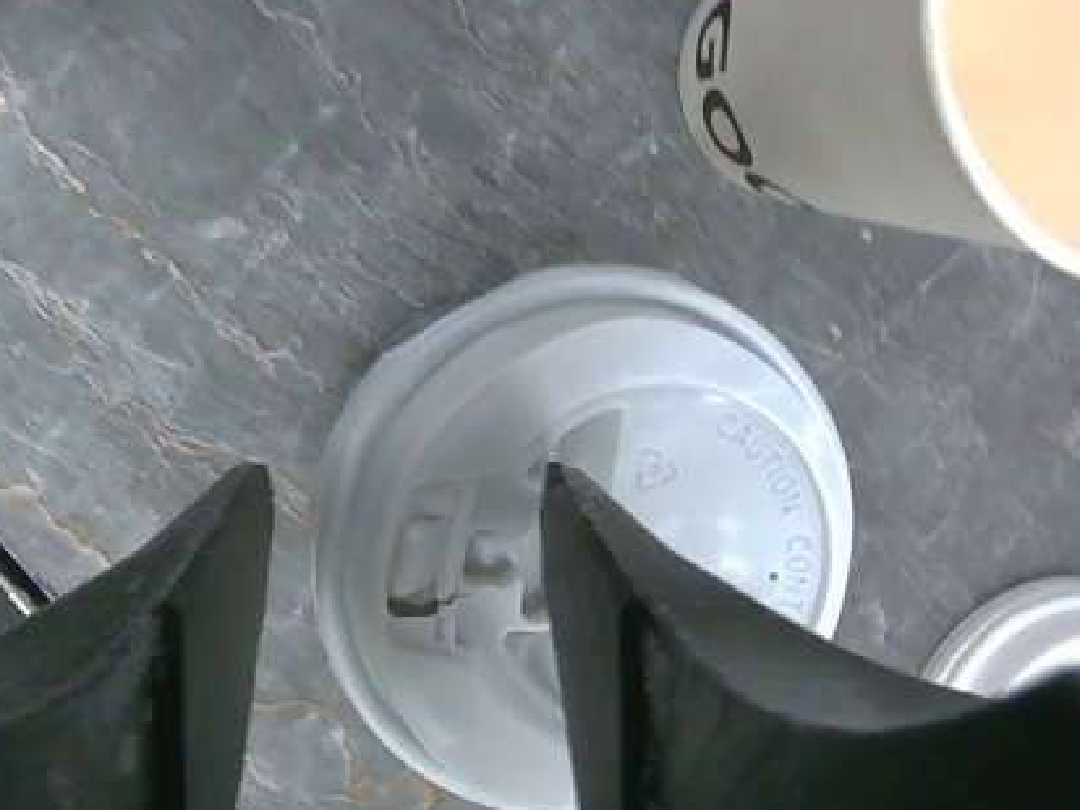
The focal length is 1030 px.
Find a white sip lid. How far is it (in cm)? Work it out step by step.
Position in the image: (607, 369)
Endpoints: (342, 681), (796, 363)
Size in the image = sqrt((796 - 342)**2 + (681 - 363)**2) = 554 px
Real size ~ 8.6 cm
Depth = focal length * real size / size in the image = 1030 * 8.6 / 554 = 16.0 cm
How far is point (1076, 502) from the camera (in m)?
0.293
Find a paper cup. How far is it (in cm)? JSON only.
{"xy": [995, 43], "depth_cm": 23.1}
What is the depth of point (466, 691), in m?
0.149
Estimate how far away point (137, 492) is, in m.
0.240
